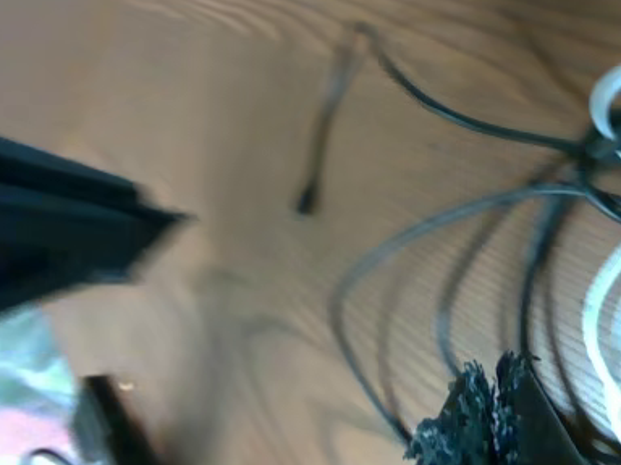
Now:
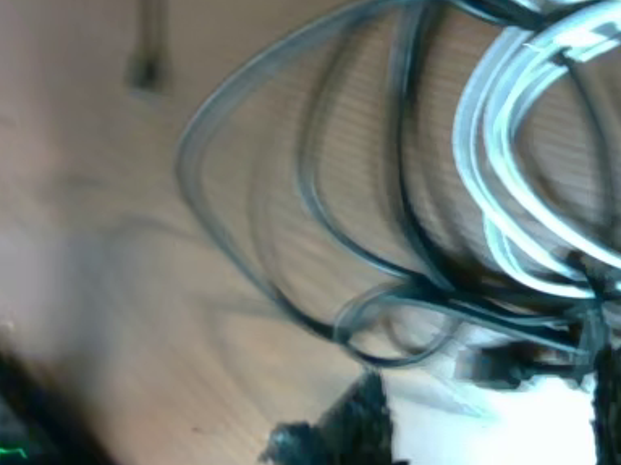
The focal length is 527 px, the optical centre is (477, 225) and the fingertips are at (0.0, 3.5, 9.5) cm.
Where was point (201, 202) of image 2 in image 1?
[341, 325]
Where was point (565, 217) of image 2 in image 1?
out of view
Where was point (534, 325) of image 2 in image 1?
out of view
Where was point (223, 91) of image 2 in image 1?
[388, 241]
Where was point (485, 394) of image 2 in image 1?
out of view
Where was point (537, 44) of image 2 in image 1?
out of view
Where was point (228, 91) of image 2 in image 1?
[391, 242]
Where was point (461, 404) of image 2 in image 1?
out of view
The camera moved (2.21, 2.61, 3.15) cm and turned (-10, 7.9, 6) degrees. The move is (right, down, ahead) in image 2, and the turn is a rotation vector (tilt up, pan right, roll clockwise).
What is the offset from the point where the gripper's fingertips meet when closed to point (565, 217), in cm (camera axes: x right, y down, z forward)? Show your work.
Same point in image 1: out of view, so can't triangulate
Estimated depth ≈ 18.3 cm
Right of the camera = (x - centre x) × depth / focal length = (565 - 477) × 18.3 / 527 = 3.1 cm
Down from the camera = (y - centre y) × depth / focal length = (217 - 225) × 18.3 / 527 = -0.3 cm
Offset = (right, down, depth) - fingertips = (3.1, -0.3, 18.3) - (0.0, 3.5, 9.5) = (3.1, -3.8, 8.8) cm
Between the fingers? no
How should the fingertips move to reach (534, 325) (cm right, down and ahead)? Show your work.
Same point in image 1: out of view, so can't triangulate
Estimated depth ≈ 19.2 cm
Right of the camera = (x - centre x) × depth / focal length = (534 - 477) × 19.2 / 527 = 2.1 cm
Down from the camera = (y - centre y) × depth / focal length = (325 - 225) × 19.2 / 527 = 3.6 cm
Offset = (right, down, depth) - fingertips = (2.1, 3.6, 19.2) - (0.0, 3.5, 9.5) = (2.1, 0.1, 9.7) cm
Between the fingers? no
